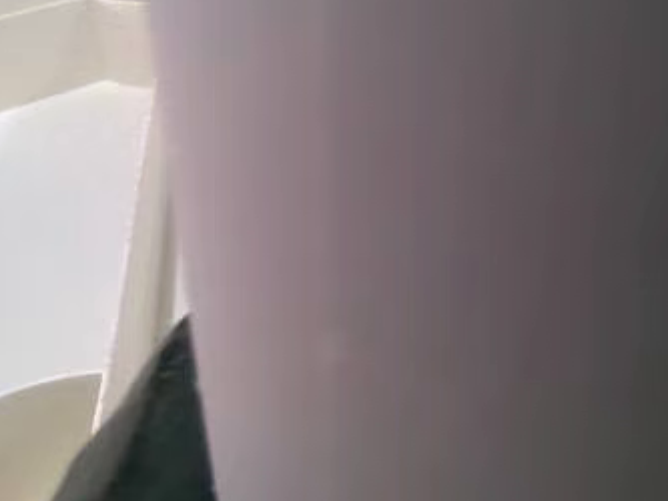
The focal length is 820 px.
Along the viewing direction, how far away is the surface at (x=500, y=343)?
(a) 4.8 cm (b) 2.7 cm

a

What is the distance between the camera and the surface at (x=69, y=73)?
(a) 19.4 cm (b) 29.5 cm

b

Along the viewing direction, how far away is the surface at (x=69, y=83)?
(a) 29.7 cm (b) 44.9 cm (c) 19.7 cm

a

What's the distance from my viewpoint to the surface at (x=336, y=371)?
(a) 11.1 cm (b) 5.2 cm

b

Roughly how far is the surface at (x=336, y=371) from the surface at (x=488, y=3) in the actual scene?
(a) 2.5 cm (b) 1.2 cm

a

